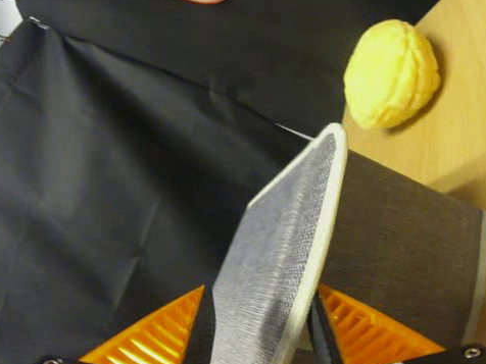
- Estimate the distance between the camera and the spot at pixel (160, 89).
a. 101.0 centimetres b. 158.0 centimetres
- a
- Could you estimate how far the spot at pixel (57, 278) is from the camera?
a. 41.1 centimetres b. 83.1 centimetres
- b
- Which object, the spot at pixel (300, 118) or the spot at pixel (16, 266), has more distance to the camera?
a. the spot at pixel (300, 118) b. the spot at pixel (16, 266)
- a
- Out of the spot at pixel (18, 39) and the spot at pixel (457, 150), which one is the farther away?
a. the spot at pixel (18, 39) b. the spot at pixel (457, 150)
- a
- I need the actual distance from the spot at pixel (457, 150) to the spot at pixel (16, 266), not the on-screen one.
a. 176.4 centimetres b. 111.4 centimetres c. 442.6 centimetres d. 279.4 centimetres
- b
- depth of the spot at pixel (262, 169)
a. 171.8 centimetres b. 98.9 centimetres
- b
